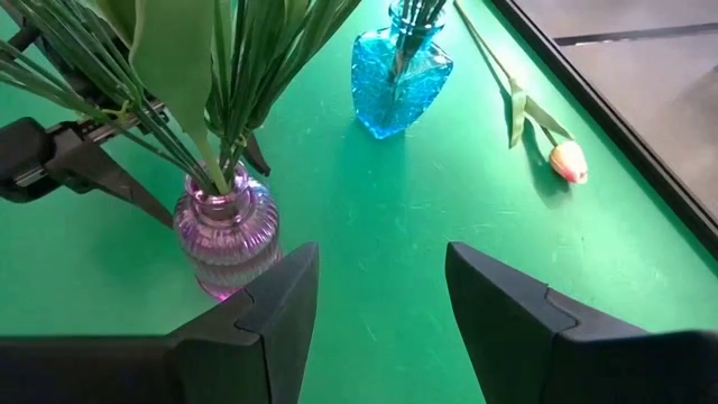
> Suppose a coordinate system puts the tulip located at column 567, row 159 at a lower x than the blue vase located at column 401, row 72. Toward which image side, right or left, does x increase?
Left
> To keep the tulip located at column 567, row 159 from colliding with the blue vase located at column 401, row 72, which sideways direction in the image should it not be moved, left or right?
Left
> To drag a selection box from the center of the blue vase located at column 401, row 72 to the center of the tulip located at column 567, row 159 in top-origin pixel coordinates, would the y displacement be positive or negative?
Positive
